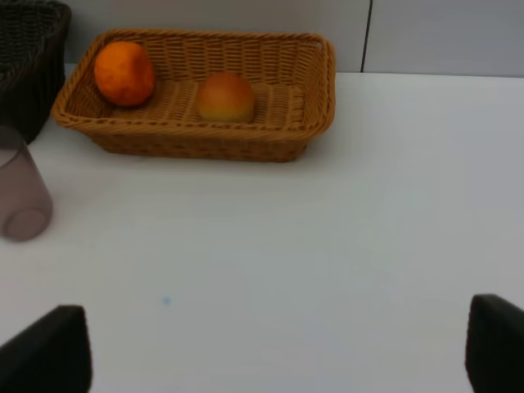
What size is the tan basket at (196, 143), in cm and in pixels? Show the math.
Real size ≈ 29.5 cm
Edges: (60, 90), (335, 99)
Apparent size = √((335 - 60)² + (99 - 90)²) = 275 px
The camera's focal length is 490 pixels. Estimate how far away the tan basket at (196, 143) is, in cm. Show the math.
Depth = focal length · real size / apparent size = 490 · 29.5 / 275 = 52.6 cm
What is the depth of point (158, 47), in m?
0.615
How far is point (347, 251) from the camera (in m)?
0.458
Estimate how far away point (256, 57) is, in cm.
61.2
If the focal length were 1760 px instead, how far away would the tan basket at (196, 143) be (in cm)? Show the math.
Depth = focal length · real size / apparent size = 1760 · 29.5 / 275 = 188.8 cm
